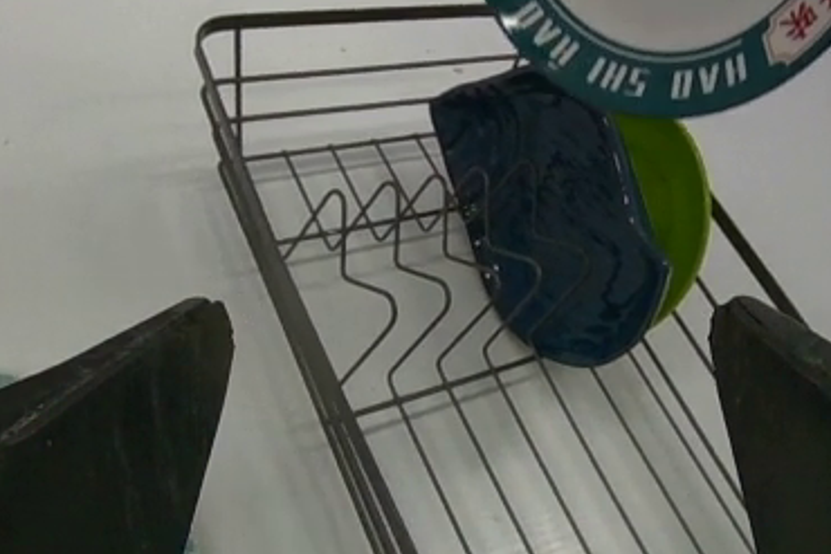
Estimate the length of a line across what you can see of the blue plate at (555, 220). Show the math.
Physical size: about 16.3 cm
Edge pixels: (502, 78), (608, 359)
Size in pixels = sqrt((608 - 502)^2 + (359 - 78)^2) = 300 px
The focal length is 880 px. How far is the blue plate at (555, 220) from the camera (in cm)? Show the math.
Distance = focal length * physical size / size in pixels = 880 * 16.3 / 300 = 47.8 cm
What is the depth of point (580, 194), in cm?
45.0
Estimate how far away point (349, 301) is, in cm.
49.3
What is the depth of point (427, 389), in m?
0.48
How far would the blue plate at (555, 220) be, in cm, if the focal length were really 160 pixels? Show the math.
Distance = focal length * physical size / size in pixels = 160 * 16.3 / 300 = 8.7 cm
